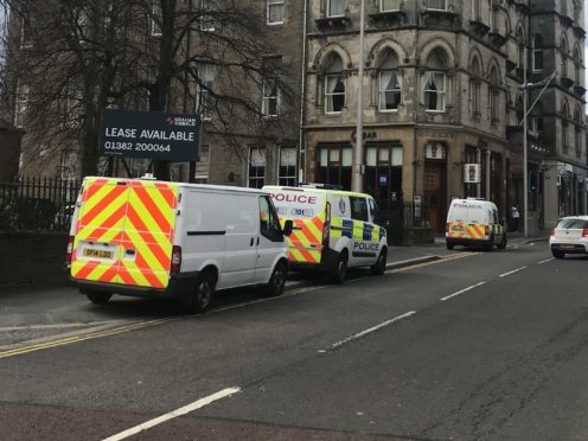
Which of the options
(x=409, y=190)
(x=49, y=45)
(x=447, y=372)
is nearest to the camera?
(x=447, y=372)

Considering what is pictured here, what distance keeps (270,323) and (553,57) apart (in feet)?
151

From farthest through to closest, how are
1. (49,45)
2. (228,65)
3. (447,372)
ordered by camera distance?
(228,65)
(49,45)
(447,372)

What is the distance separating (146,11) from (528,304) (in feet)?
45.1

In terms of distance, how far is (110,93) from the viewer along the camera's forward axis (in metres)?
19.2

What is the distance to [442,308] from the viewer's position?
35.0 feet

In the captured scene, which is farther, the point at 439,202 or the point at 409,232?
the point at 439,202

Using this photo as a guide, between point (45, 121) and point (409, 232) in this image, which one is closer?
point (45, 121)

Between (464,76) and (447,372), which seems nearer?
(447,372)

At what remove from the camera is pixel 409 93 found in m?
33.0

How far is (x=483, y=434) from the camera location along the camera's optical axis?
4.64 metres

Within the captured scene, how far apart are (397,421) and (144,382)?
8.27 feet

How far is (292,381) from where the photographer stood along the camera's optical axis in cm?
605

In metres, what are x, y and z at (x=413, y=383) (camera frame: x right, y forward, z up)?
(1.17, 5.99, -1.59)

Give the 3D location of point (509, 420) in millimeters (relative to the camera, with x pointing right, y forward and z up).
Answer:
(1747, 4968, -1622)

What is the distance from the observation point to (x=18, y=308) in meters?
9.95

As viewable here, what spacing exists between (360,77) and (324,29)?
13.7 metres

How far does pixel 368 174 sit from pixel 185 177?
11214 mm

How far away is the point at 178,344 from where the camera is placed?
25.2ft

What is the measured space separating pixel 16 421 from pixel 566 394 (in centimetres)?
478

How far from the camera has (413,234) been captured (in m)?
27.0

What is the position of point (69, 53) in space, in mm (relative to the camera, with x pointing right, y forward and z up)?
(-7110, 19537, 5273)

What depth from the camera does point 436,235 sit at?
3379 cm
